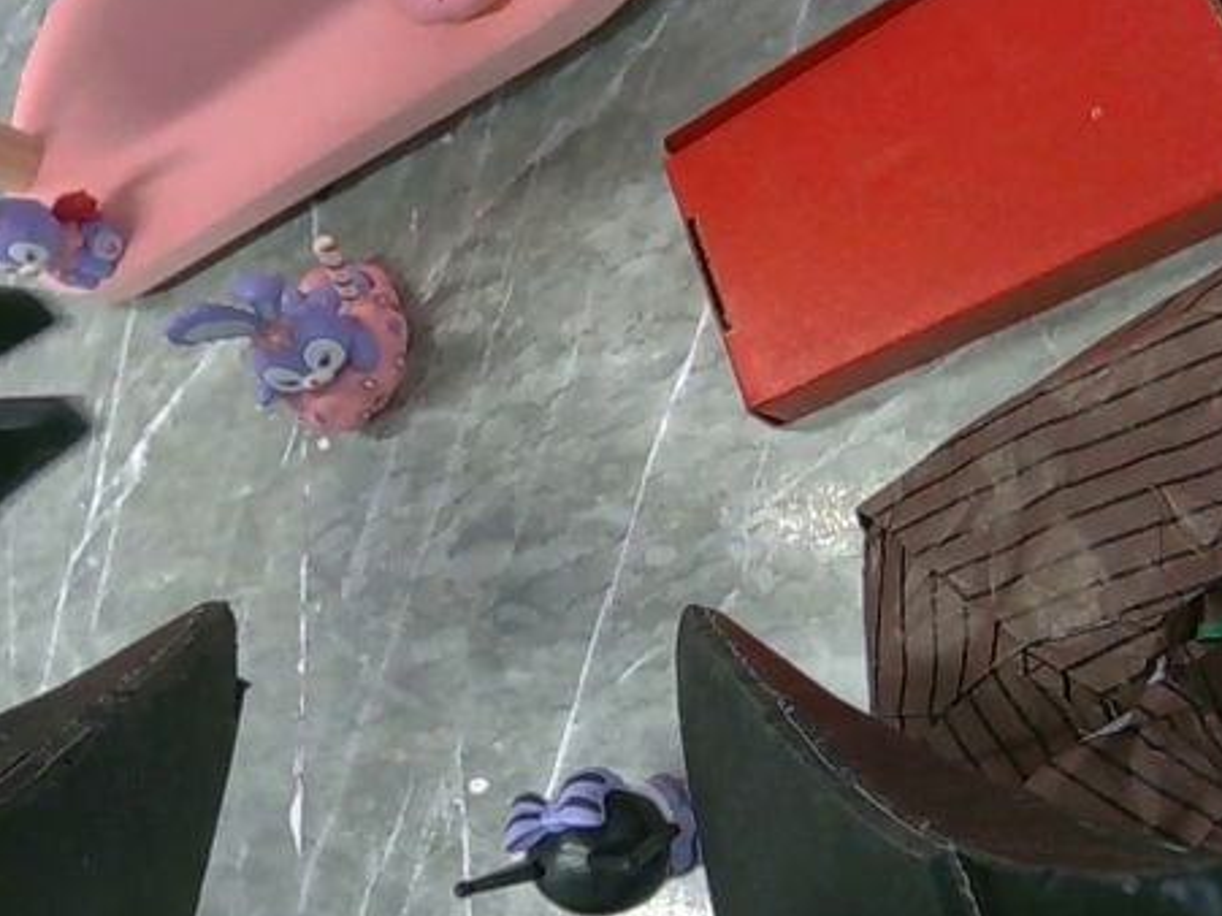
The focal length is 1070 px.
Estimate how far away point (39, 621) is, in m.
0.52
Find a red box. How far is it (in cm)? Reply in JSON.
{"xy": [1058, 112], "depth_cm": 23.6}
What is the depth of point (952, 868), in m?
0.06
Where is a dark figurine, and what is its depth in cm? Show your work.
Pixel: (608, 844)
Edges: (572, 910), (590, 771)
Span in pixels = sqrt((590 - 572)**2 + (910 - 771)**2) = 140 px
Real span ~ 3.5 cm
Depth = focal length * real span / span in pixels = 1070 * 3.5 / 140 = 26.8 cm
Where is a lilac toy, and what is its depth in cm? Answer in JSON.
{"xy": [28, 237], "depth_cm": 42.2}
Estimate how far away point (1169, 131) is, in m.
0.22
